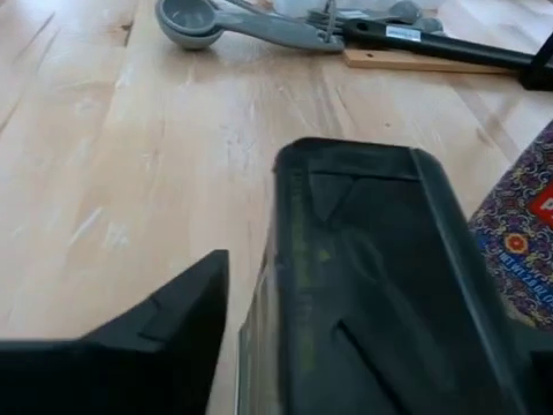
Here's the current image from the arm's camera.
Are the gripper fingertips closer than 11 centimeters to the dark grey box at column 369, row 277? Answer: Yep.
